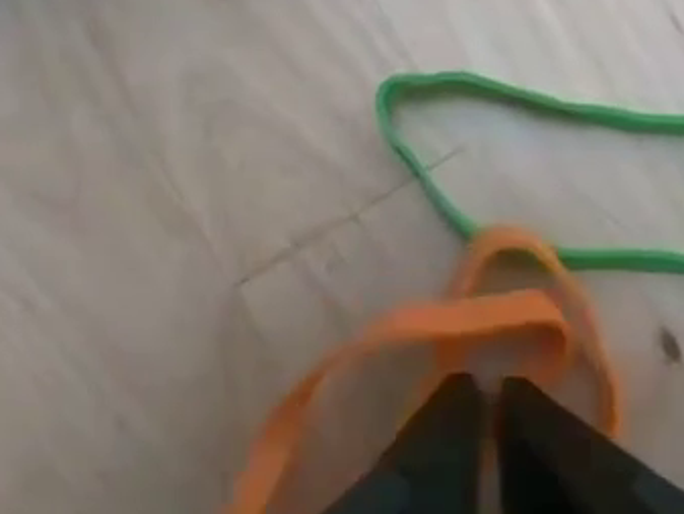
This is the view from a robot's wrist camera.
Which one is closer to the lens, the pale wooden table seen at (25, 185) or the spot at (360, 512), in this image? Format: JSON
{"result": "spot at (360, 512)"}
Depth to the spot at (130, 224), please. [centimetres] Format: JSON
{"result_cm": 12.3}
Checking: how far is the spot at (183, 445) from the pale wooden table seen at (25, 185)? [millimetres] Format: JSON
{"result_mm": 55}
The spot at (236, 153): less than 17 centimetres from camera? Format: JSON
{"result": true}
